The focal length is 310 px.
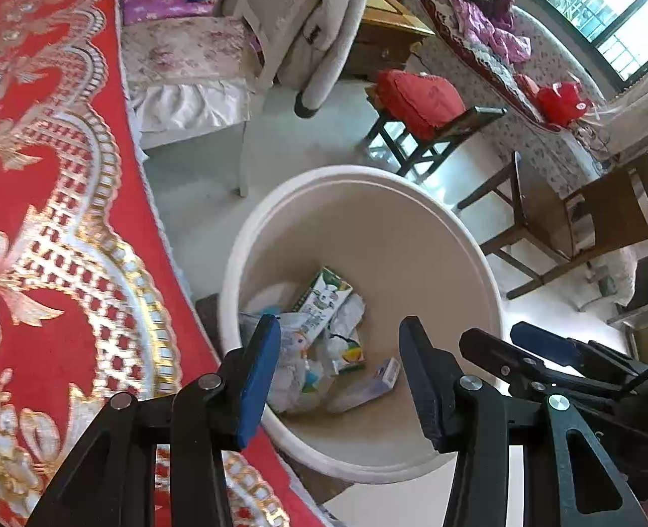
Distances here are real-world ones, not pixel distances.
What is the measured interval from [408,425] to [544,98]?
219.2 centimetres

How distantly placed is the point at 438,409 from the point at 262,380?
0.055m

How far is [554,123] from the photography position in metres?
1.481

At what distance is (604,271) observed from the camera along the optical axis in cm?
168.1

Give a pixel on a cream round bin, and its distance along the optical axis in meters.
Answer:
[443, 224], 0.299 meters

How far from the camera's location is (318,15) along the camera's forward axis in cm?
42.4

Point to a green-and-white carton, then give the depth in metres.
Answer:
(326,299), 0.401 metres

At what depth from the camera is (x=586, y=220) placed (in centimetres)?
160.0

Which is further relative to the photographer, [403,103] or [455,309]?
[403,103]

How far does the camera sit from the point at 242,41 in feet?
2.086

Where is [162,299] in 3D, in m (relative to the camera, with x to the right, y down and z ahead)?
(-0.083, 0.019, 0.143)

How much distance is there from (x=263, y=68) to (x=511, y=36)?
2.148m

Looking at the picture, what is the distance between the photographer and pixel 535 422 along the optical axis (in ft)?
0.203

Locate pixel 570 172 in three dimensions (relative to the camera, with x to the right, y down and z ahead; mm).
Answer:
(1477, -534, 1366)

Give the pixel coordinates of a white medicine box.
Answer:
(367,382)

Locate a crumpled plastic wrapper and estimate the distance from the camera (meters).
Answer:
[301, 364], 0.366 meters

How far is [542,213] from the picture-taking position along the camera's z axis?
951 mm

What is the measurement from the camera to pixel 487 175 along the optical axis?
162.9 centimetres

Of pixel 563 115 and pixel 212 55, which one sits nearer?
pixel 212 55

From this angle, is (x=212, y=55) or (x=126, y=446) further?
(x=212, y=55)

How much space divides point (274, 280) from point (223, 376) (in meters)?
0.336
